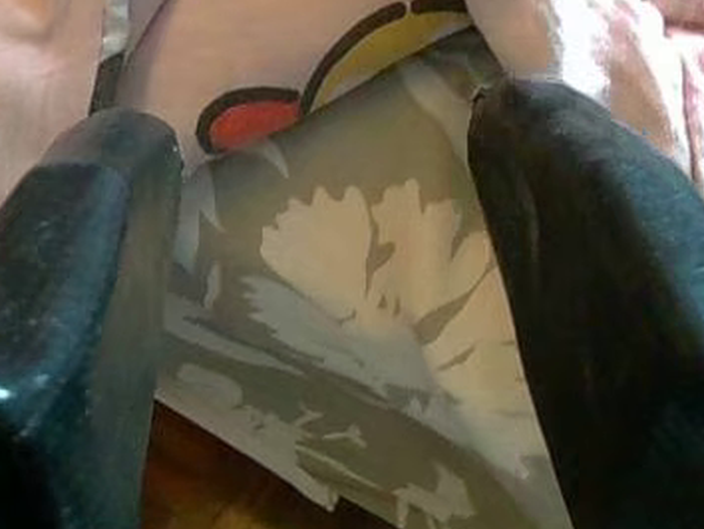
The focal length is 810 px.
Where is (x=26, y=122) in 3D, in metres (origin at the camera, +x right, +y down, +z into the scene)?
(-0.084, -0.037, 0.199)

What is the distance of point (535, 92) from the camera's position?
8.9cm

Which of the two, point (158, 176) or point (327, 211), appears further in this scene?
point (327, 211)

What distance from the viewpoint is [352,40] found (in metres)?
0.199

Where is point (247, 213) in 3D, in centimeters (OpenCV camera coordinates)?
(-3.2, -1.5, 23.6)

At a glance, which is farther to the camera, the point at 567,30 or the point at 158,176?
the point at 567,30

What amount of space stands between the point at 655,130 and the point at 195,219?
0.437ft

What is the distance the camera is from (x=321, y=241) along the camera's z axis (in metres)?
0.230

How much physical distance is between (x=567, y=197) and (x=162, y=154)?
43 mm

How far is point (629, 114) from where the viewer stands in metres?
0.176

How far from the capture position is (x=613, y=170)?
69mm

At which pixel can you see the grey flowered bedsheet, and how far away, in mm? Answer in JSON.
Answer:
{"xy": [345, 293], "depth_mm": 230}

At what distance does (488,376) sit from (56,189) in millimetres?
167

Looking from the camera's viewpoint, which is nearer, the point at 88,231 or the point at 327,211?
the point at 88,231

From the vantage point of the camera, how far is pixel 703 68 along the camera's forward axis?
17.8 cm

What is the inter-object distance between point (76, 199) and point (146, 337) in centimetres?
1.4

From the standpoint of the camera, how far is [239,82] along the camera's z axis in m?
0.204

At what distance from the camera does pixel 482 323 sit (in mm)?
216
